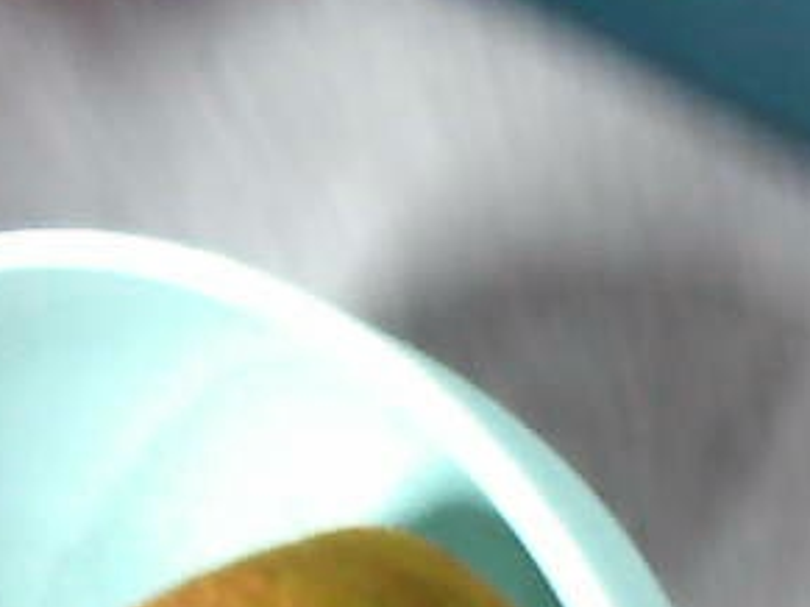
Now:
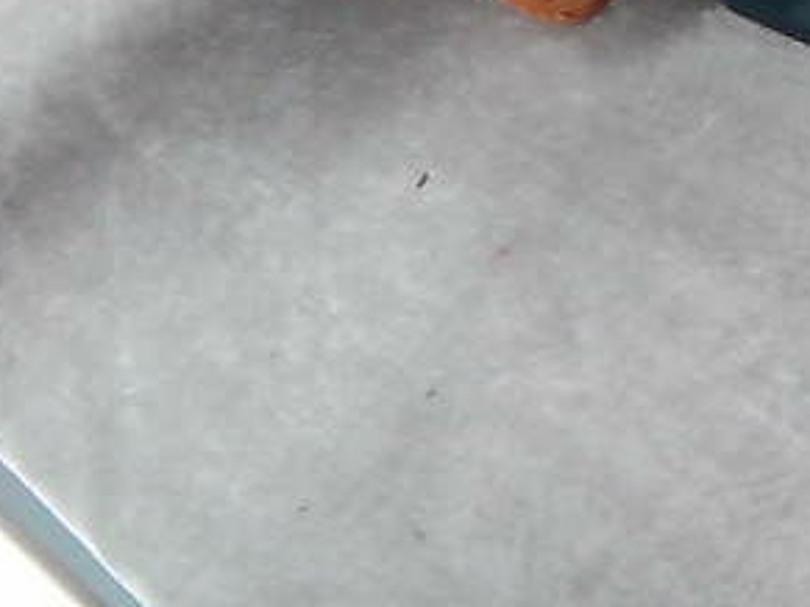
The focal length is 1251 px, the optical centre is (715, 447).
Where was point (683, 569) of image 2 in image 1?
out of view
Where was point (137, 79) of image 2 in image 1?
out of view
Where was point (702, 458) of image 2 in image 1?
out of view
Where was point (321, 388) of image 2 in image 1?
out of view
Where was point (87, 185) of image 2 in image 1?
out of view
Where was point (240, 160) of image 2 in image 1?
out of view
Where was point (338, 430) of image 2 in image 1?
out of view
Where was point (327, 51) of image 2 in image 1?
out of view
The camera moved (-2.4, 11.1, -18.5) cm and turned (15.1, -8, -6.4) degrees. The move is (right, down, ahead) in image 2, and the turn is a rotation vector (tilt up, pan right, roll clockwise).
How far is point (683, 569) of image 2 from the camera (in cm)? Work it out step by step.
Match in image 1: out of view, so can't triangulate
Depth ≈ 32.6 cm
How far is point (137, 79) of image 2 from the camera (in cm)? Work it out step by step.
Match in image 1: out of view, so can't triangulate
Depth ≈ 46.1 cm
